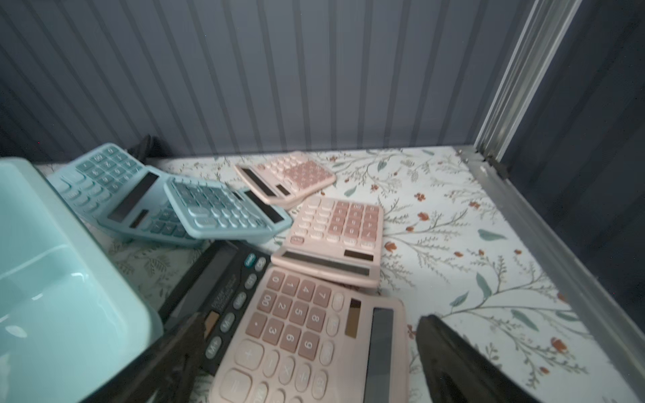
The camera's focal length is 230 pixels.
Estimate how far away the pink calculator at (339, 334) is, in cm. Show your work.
Actual size ≈ 15.8 cm
Endpoints: (234, 334), (406, 334)
Apparent size = 406 − 234 = 172 px
Distance from the camera = focal length × actual size ÷ apparent size = 230 × 15.8 ÷ 172 = 21.1 cm
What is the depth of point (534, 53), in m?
0.34
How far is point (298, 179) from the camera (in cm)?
38.9
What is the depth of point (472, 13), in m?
0.33
